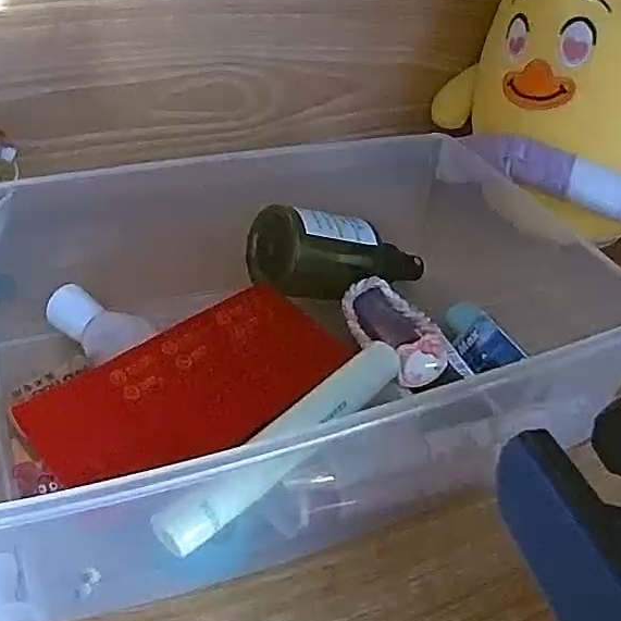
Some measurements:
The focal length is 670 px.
Planning a pinch grasp on the dark green spray bottle at pixel (328,246): how wide is it? Answer: 1.6 inches
Not the pixel distance, the real one: how far is the red booklet at pixel (187,382) from the dark green spray bottle at pixel (328,246)? Answer: 3.7 inches
